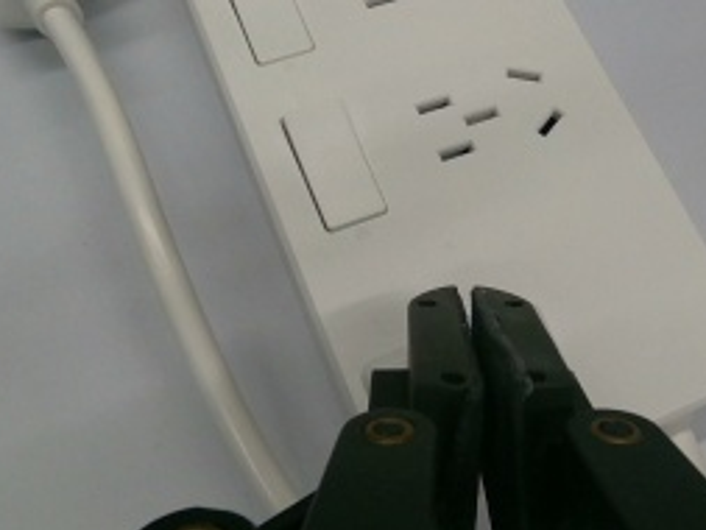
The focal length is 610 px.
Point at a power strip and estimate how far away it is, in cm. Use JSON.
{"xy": [503, 182], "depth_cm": 13.3}
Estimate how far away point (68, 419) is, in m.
0.135
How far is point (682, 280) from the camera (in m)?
0.130
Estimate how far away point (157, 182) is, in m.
0.153
